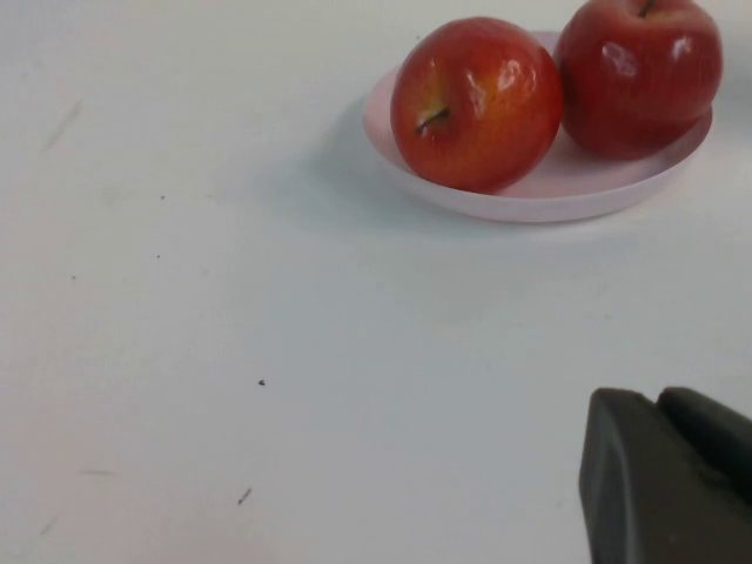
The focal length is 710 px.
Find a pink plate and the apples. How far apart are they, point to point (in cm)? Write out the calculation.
Pink plate: at (552, 199), depth ≈ 31.9 cm
Apples: at (477, 103), depth ≈ 30.5 cm
Difference in the image plane ≈ 5.3 cm
Depth difference = 31.9 - 30.5 = 1.4 cm
Total distance = √(difference in the image plane² + depth difference²) = √(5.3² + 1.4²) = 5.5 cm
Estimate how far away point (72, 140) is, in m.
0.448
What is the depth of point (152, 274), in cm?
34.5
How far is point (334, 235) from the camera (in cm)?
35.4
